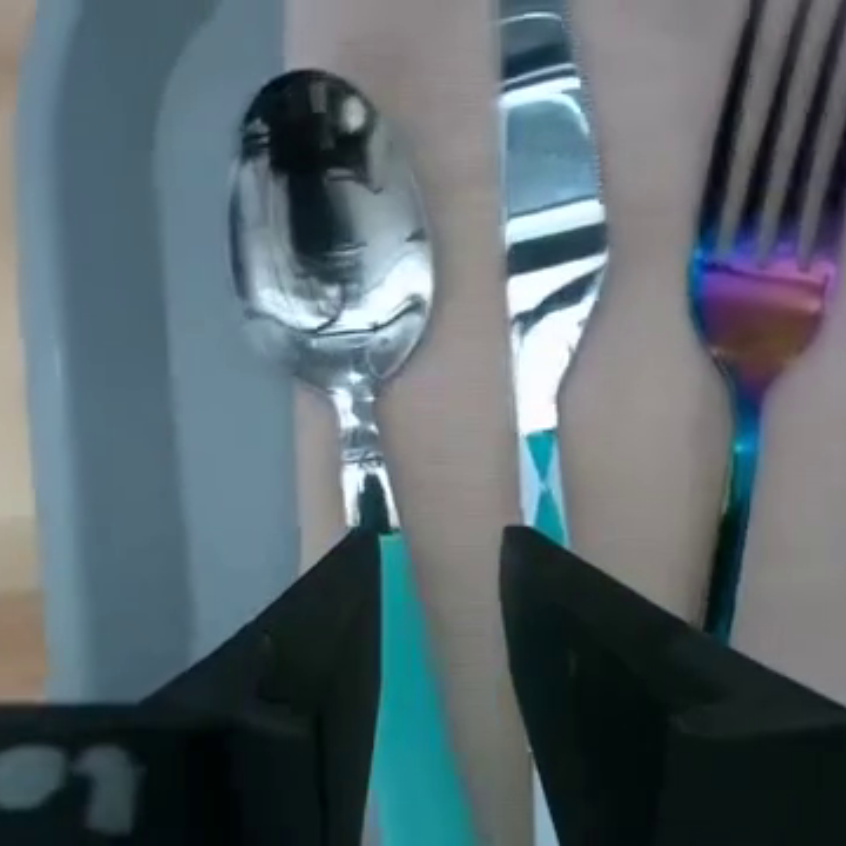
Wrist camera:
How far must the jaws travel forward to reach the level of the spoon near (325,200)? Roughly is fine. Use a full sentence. Only counting the approach direction, the spoon near (325,200) is forward of the fingertip plane by 0.05 meters.
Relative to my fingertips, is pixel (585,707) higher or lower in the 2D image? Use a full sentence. In the 2D image, pixel (585,707) appears lower than the fingertips.
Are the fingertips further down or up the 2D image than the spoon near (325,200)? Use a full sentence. The fingertips are further down in the 2D image.
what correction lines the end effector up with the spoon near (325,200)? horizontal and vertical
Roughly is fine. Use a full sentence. In the wrist camera view, aligning the jaws with the spoon near (325,200) takes a move of 0.02 meters to the left and 0.05 meters up.
